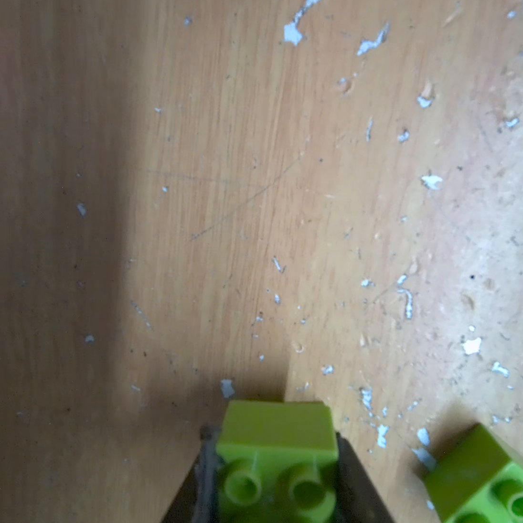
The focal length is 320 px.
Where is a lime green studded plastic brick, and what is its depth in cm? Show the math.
Location: (276, 448)
Opposite edges: (219, 477), (335, 477)
Size in pixels = 335 - 219 = 116 px
True size ≈ 2.8 cm
Distance from the camera = focal length * true size / size in pixels = 320 * 2.8 / 116 = 7.7 cm
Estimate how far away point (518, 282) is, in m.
0.109
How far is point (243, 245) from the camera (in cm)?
11.3
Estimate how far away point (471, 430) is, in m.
0.119
